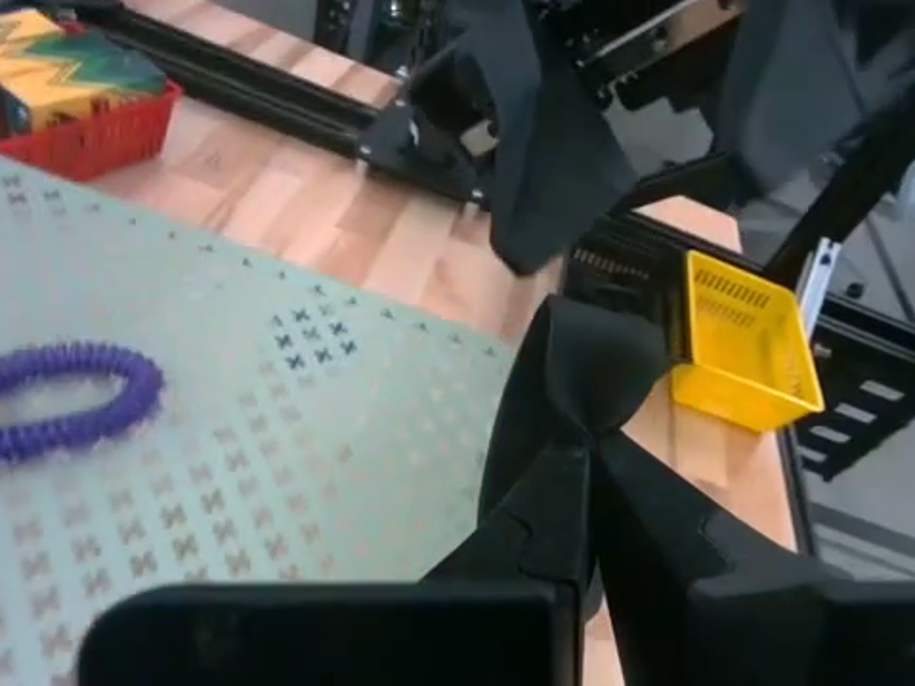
Prompt: I want to know how far the yellow bin is from the camera. (Unit: metres)
Response: 0.589 m

Prompt: How big is the box near (x=50, y=96) along its longest side, in metres?
Response: 0.099 m

